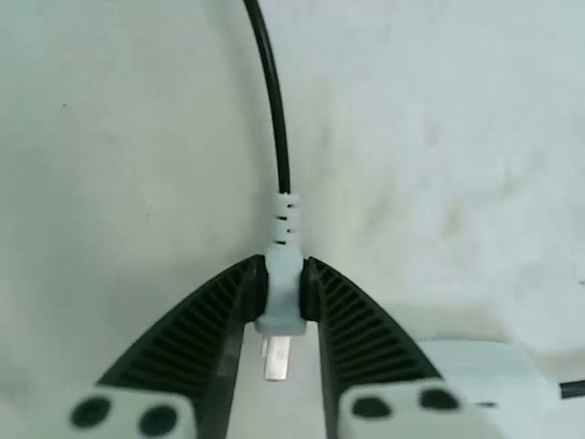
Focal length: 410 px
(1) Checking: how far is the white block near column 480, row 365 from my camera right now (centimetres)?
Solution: Looking through the camera, the white block near column 480, row 365 is about 12.8cm away.
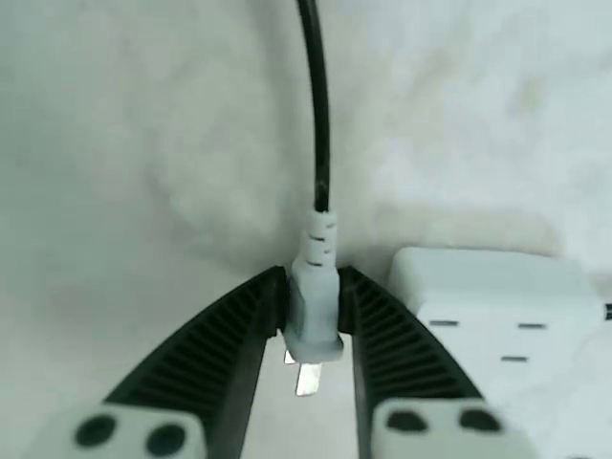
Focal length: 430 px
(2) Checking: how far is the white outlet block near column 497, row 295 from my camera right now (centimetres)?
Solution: Looking through the camera, the white outlet block near column 497, row 295 is about 10.4cm away.
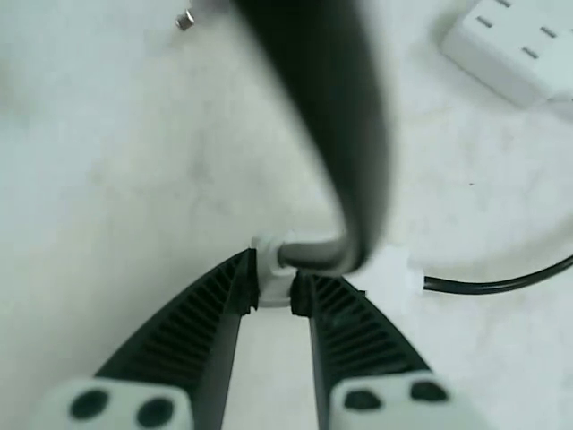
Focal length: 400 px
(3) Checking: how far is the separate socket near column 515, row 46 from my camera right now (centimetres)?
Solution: Looking through the camera, the separate socket near column 515, row 46 is about 16.2cm away.
